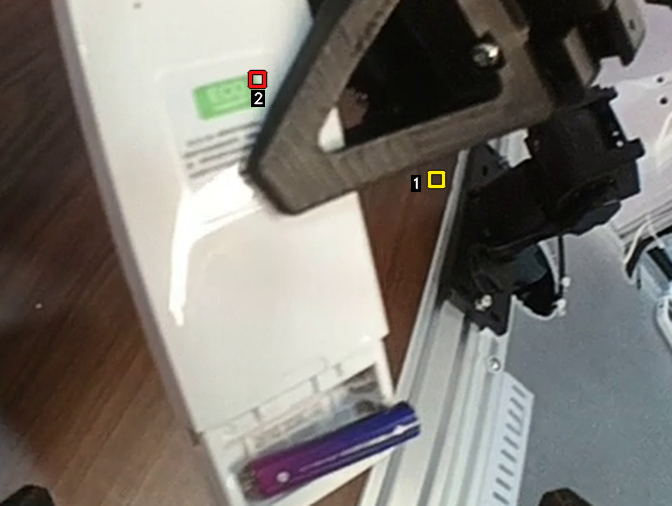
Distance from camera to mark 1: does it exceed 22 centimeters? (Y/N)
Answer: Y
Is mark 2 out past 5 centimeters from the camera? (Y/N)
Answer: Y
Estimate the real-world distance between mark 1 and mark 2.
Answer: From mark 1 to mark 2 it is 37.8 centimeters.
